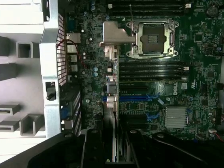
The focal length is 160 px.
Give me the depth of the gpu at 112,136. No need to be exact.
about 13 cm
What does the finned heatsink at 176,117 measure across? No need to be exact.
about 4 cm
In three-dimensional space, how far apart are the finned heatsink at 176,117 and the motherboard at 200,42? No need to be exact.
about 16 cm
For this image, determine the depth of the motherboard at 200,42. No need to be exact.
about 30 cm
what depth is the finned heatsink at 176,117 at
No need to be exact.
about 31 cm
